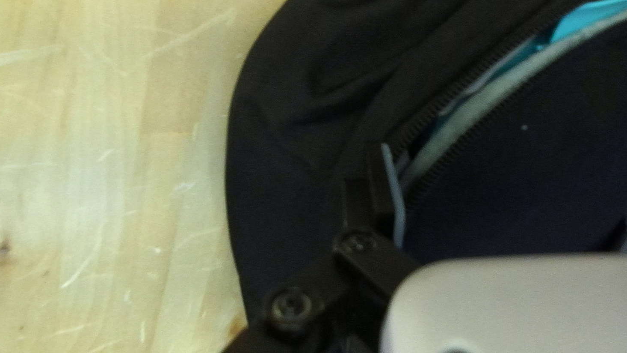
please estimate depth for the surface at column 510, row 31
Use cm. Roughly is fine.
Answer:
It's roughly 16cm from the lens.
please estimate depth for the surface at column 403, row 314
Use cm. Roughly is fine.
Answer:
It's roughly 8cm from the lens.
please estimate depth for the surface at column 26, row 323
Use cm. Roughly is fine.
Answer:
It's roughly 25cm from the lens.
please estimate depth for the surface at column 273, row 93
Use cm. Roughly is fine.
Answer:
It's roughly 20cm from the lens.
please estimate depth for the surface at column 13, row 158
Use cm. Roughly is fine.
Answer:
It's roughly 19cm from the lens.
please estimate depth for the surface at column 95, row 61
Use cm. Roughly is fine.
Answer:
It's roughly 19cm from the lens.
